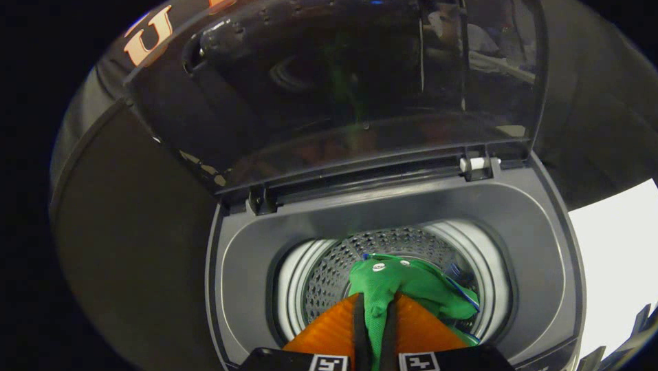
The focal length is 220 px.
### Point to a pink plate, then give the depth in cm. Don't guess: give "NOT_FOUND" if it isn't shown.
NOT_FOUND

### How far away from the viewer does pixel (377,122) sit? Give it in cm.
Approximately 19.0 cm.

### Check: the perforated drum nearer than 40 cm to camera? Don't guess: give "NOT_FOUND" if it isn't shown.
Yes.

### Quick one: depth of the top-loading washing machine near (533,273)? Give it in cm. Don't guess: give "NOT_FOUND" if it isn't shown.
Approximately 12.7 cm.

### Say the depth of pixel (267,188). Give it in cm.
Approximately 26.8 cm.

